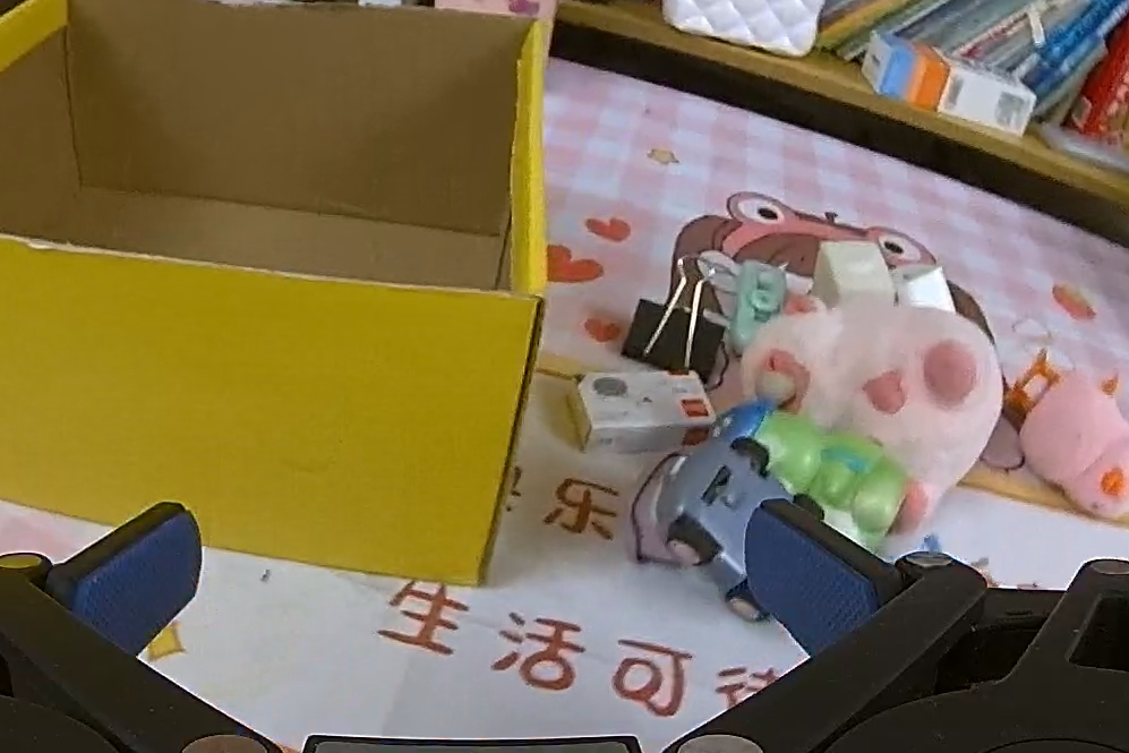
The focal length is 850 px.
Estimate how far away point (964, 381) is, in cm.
26.8
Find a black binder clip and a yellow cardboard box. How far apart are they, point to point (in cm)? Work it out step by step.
Black binder clip: pixel (675, 338), depth ≈ 36.1 cm
Yellow cardboard box: pixel (291, 323), depth ≈ 20.4 cm
Gap in the image plane ≈ 13.2 cm
Depth gap = 36.1 − 20.4 = 15.7 cm
Total distance = √(gap in the image plane² + depth gap²) = √(13.2² + 15.7²) = 20.5 cm
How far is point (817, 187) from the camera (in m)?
0.534
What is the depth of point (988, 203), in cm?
56.8
